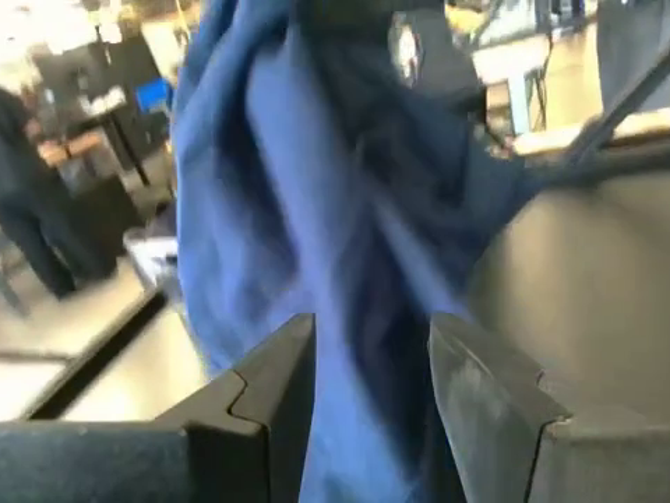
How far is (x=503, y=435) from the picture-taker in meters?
0.070

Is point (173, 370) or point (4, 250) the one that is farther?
point (4, 250)

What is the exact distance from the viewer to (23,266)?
3494mm

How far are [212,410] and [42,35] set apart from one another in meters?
4.912

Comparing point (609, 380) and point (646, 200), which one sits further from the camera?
point (646, 200)

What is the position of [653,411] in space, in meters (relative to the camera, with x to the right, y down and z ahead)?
(0.187, 0.094, 0.260)

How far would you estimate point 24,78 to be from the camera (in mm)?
3783

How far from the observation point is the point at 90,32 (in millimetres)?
4111

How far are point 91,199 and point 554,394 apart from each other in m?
3.816

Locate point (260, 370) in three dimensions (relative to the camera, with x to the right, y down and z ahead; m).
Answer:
(-0.012, 0.019, 0.073)

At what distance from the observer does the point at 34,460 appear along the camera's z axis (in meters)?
0.035

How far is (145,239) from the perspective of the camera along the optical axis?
1.569 feet

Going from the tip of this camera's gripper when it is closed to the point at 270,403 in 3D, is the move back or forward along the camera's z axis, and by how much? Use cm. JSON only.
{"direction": "back", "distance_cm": 4.6}

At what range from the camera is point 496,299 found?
0.393m

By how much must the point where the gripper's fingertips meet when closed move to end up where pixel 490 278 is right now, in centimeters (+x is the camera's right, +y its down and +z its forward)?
(13.4, 0.5, 31.1)

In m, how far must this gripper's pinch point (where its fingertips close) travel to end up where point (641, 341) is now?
0.284

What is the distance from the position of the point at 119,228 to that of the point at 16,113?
3.317ft

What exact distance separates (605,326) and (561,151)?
30.6cm

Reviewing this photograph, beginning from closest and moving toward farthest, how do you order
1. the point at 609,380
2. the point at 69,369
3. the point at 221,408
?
1. the point at 221,408
2. the point at 609,380
3. the point at 69,369

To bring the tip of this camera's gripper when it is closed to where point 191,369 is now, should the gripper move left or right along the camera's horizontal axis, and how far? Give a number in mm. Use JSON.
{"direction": "left", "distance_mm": 150}

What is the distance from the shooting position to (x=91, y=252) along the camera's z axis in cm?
333.9

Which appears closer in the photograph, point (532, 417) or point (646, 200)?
point (532, 417)

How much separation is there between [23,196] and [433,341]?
3674 millimetres

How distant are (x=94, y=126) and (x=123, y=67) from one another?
736 millimetres

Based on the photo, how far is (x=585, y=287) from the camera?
37.1 centimetres

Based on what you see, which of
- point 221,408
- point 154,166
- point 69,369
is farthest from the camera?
point 154,166

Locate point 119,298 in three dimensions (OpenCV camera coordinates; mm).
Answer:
(-1398, 304, 2924)
